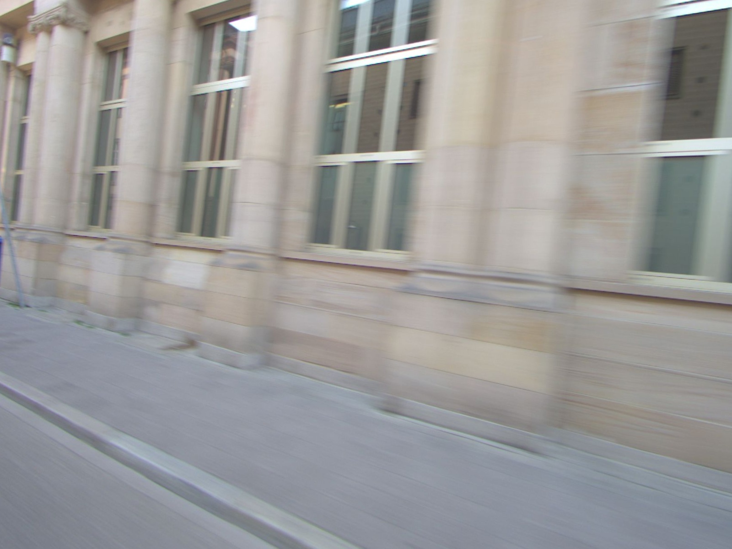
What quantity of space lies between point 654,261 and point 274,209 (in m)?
4.48

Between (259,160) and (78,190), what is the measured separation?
18.4 ft

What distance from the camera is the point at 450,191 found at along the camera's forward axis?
4.64 m

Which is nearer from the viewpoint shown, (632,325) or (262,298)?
(632,325)

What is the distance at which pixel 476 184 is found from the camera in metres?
4.60

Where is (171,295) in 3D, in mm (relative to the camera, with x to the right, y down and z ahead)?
(-3186, 330, 7302)

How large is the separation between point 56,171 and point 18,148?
11.5 feet

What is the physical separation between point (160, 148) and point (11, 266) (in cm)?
464

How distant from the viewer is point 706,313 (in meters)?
3.90

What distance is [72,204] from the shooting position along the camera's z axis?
947 centimetres

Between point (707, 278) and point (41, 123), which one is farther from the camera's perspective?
point (41, 123)

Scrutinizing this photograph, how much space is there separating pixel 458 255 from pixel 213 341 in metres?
3.59

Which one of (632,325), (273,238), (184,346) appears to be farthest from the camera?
(184,346)

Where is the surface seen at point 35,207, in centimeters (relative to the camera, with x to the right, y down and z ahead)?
(-699, -136, 937)

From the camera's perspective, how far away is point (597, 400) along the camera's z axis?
4.12 m

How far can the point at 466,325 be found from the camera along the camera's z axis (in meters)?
4.38

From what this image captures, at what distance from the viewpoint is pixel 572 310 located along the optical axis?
14.5 feet

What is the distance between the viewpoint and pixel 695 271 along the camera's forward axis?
167 inches

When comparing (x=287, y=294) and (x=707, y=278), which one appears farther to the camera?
(x=287, y=294)

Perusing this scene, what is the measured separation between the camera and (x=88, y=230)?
9.46 m

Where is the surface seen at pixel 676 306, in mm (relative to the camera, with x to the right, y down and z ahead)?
(2701, 270, 4004)

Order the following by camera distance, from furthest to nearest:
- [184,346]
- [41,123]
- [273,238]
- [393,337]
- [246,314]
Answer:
[41,123] → [184,346] → [273,238] → [246,314] → [393,337]

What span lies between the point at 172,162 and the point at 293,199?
293 centimetres
